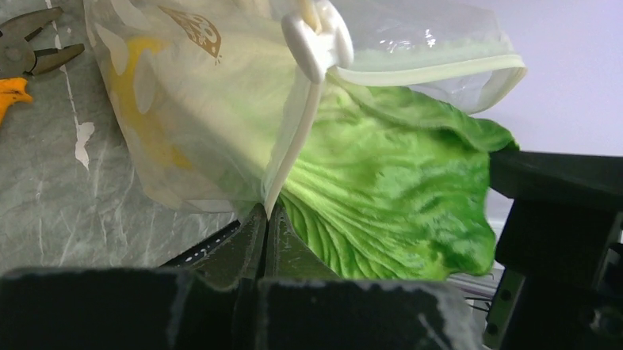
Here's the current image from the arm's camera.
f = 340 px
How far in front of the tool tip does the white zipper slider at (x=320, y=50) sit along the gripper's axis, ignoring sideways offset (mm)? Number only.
11

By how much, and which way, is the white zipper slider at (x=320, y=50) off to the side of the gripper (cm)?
right 1.6

